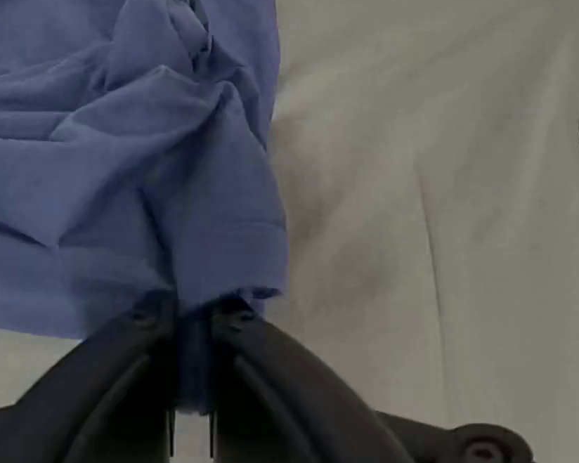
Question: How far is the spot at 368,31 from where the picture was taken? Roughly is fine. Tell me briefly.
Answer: The camera is 226 mm from the spot at 368,31.

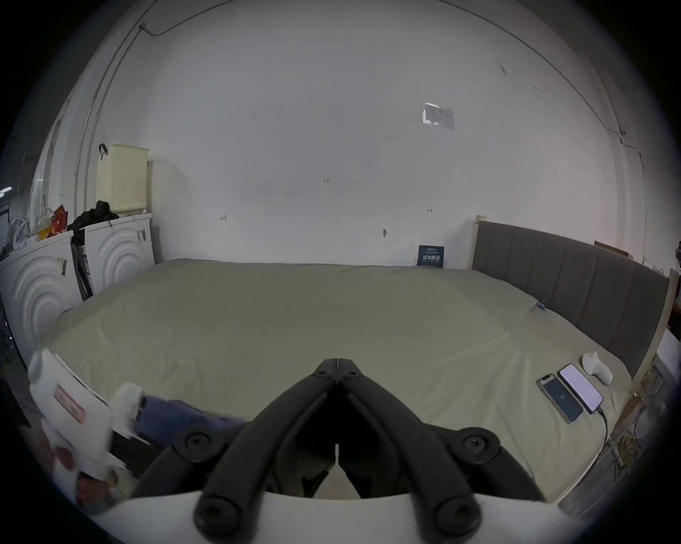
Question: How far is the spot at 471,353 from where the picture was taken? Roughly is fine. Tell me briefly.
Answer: The camera is 372 mm from the spot at 471,353.

